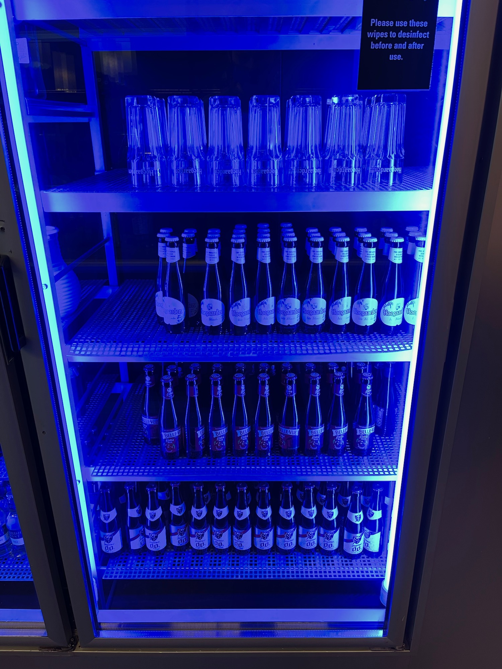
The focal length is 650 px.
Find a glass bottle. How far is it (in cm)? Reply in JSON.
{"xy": [263, 288], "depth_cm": 149.4}
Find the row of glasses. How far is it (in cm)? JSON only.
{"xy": [264, 156], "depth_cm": 139.8}
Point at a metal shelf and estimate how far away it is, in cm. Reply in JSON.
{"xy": [233, 200], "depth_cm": 123.5}
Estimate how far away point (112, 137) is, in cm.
162.0
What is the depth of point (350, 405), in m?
1.616
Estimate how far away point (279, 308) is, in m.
1.443
